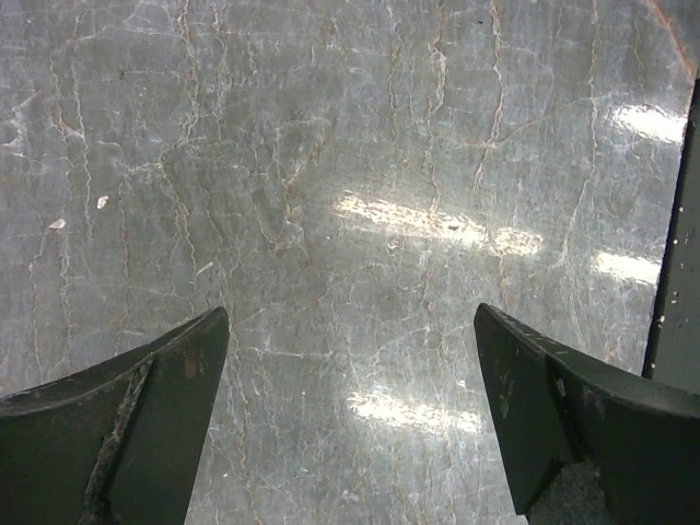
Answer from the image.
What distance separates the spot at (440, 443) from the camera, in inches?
10.4
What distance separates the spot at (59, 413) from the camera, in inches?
2.6
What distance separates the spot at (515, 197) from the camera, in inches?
10.8
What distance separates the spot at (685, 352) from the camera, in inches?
11.4
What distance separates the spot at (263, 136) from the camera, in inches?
9.8
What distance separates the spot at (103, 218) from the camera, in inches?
9.3
